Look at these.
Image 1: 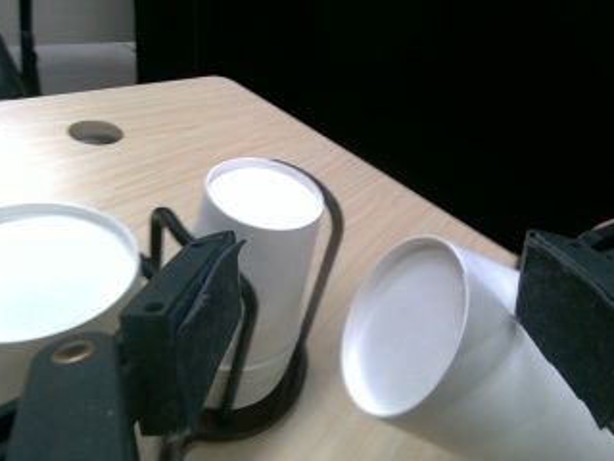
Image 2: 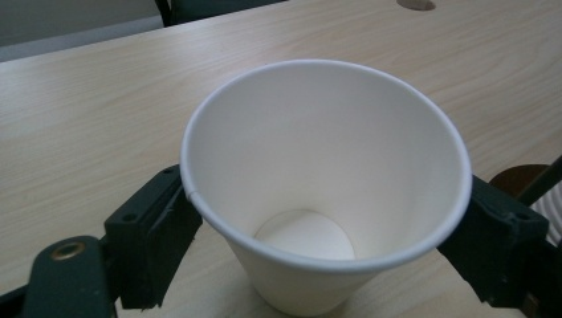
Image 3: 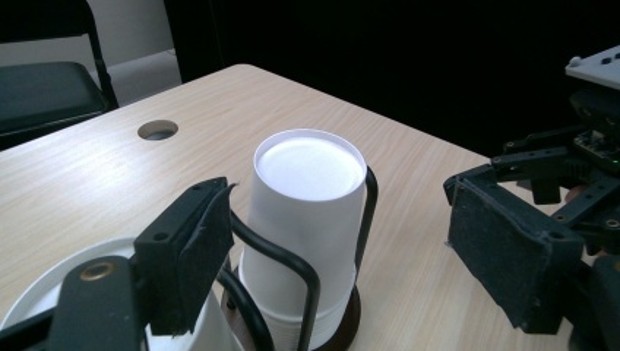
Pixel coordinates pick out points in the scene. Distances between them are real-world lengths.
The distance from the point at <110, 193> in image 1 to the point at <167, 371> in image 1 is 34.5 centimeters.
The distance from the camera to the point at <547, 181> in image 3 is 23.8 centimeters.
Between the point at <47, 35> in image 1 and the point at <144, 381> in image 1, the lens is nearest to the point at <144, 381> in image 1.
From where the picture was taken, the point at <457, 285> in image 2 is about 14.0 centimeters away.
